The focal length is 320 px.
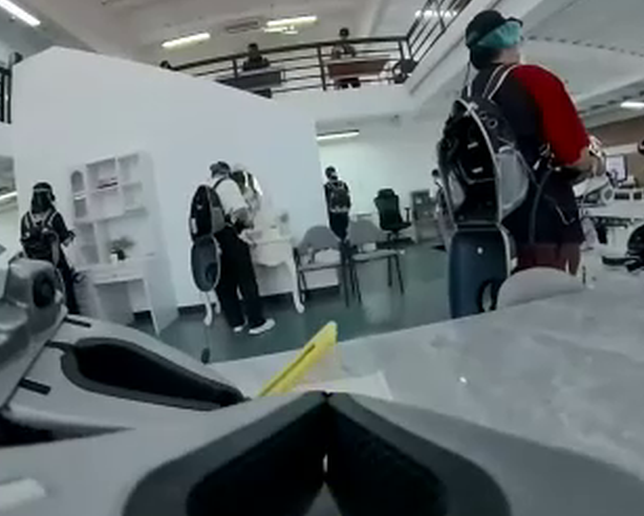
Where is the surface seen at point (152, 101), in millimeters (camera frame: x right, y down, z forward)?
(-1850, -1669, 2975)

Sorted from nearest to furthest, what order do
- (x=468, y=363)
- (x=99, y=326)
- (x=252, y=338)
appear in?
(x=99, y=326)
(x=468, y=363)
(x=252, y=338)

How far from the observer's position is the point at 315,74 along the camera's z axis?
179.38 inches

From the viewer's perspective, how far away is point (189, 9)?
522.8cm

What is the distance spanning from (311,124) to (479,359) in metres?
3.167

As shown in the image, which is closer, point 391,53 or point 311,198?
point 311,198

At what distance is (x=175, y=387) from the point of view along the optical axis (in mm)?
157

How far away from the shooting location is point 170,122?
120.13 inches

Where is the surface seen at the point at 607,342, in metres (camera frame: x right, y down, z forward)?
(0.495, 0.155, 0.432)

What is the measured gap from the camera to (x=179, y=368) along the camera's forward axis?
0.530ft

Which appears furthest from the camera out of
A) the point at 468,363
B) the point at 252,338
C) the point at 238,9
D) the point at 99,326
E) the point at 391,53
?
the point at 238,9

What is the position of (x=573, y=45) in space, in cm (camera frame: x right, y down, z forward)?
(294.6, -246.4, 263.7)

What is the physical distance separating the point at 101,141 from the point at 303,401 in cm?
397.7

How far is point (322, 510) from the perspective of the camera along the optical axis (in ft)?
0.889

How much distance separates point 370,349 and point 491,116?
0.828m

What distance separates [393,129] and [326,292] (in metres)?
2.900

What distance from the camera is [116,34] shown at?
5182 millimetres

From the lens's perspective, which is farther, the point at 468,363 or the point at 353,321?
the point at 353,321

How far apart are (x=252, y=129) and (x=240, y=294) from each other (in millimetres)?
1740

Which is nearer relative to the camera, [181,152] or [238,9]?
[181,152]

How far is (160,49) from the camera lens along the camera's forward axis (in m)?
5.756

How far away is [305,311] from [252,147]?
5.856 ft

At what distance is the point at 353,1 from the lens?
5479 mm
